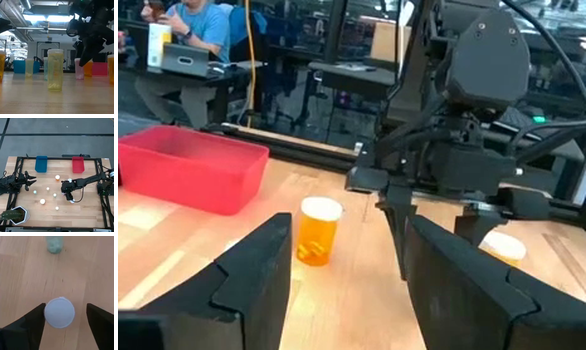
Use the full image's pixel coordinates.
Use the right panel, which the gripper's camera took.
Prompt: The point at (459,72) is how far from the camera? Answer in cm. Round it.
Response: I'd say 31 centimeters.

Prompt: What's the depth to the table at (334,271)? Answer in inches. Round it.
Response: Approximately 18 inches.

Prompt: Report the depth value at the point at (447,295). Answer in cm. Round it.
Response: 8 centimeters from the camera.

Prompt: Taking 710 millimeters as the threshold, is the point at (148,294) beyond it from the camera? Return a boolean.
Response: False

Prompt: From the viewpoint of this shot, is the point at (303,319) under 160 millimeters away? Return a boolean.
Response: False

